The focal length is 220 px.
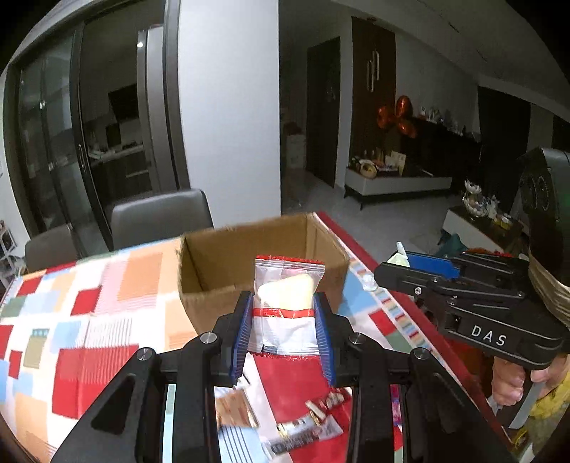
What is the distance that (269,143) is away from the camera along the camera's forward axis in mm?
1295

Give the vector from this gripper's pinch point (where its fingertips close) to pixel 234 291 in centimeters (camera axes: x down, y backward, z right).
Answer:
(2.4, -12.3, -5.7)

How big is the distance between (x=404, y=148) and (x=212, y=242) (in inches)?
114.44

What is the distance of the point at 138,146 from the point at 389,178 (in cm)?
342.6

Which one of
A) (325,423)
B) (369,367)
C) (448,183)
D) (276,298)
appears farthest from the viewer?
(448,183)

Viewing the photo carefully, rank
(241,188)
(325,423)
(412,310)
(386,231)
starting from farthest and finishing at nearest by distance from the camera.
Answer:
(386,231), (241,188), (412,310), (325,423)

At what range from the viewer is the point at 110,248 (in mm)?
1353

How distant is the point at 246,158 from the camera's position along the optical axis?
4.275 feet

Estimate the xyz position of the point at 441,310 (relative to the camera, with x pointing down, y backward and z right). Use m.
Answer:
(0.035, -0.087, 0.081)

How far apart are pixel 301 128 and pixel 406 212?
2192 millimetres

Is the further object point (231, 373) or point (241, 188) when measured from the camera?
point (241, 188)

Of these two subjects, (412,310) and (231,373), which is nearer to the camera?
(231,373)

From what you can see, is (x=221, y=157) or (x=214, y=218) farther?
(x=214, y=218)

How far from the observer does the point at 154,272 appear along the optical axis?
1.607 ft

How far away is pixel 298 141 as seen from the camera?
130.08 inches

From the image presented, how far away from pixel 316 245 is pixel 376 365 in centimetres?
34.1

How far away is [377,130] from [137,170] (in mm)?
3362

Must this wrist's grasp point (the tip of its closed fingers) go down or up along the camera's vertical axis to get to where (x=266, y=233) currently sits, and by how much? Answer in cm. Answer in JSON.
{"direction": "up", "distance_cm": 5.1}

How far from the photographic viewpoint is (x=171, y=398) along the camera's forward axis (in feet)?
0.82

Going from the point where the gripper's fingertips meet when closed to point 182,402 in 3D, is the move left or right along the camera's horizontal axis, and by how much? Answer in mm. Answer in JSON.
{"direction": "left", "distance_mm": 29}

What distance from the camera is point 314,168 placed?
10.900 feet

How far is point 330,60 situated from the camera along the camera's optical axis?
2059 mm

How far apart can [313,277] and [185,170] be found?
1.33 m

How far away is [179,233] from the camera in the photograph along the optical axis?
2.176ft

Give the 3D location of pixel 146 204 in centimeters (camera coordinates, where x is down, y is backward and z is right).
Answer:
(-12.5, -62.5, -45.5)

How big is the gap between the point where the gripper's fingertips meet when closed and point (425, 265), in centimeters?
11.4

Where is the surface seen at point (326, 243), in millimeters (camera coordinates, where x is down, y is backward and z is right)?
(2, -355, 73)
